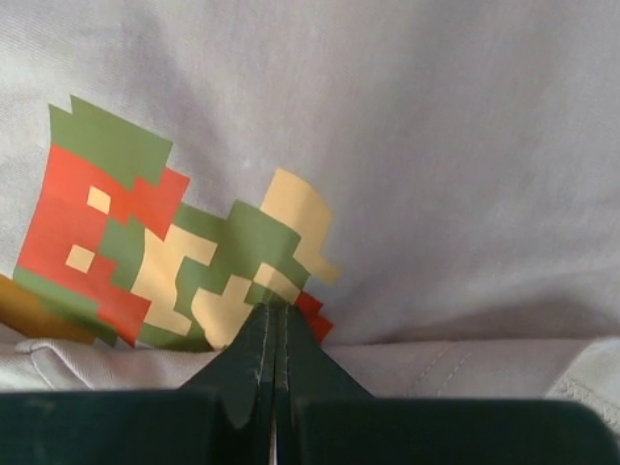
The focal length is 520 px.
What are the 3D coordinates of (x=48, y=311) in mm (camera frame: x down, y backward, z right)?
(25, -158, -83)

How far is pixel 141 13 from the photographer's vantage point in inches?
4.49

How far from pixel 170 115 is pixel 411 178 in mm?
59

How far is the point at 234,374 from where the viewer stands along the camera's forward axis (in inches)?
3.52

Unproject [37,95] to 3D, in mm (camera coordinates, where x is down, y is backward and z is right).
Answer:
(-35, -128, -69)

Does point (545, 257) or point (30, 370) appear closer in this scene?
point (545, 257)

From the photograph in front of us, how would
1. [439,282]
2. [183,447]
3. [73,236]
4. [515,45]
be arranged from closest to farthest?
[183,447] → [515,45] → [439,282] → [73,236]

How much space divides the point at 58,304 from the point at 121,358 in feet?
0.09

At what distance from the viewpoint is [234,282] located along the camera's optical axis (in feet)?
0.46

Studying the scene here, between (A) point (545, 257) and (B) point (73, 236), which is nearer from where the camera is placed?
(A) point (545, 257)

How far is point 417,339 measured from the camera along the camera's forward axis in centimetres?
13.7

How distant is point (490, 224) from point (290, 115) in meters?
0.05

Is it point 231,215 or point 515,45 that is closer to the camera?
point 515,45

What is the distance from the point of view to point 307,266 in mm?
134

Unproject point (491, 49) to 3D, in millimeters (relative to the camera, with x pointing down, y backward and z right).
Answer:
(-36, -103, 35)

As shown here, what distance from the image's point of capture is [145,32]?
11.5 cm

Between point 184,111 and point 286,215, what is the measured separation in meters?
0.04

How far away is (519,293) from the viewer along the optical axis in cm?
12.5

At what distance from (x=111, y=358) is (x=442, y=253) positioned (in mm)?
103

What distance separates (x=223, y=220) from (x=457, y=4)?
72mm

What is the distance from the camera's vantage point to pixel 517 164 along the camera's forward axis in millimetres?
112

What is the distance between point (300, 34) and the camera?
0.11 meters

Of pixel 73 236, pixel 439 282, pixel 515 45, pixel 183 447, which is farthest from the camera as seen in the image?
pixel 73 236
